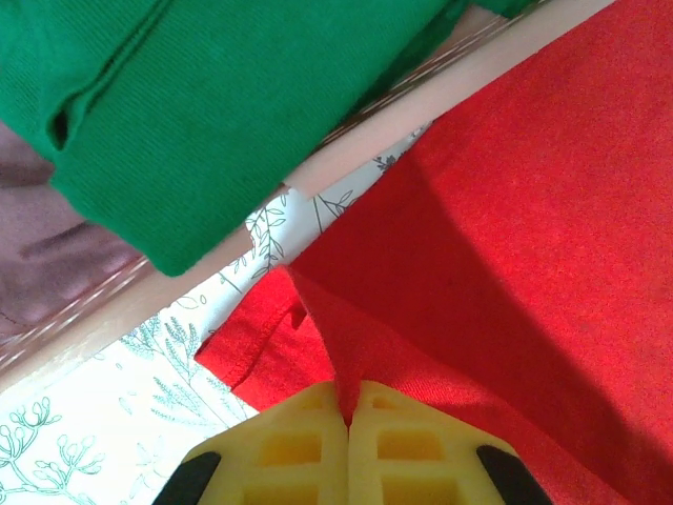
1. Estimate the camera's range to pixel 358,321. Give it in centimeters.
15.7 centimeters
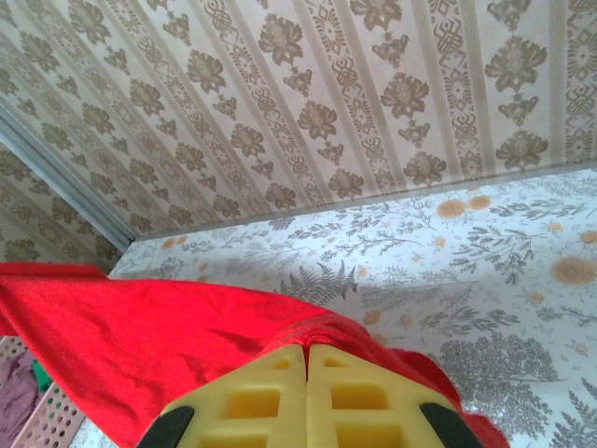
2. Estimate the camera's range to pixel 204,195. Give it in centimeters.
79.6 centimeters
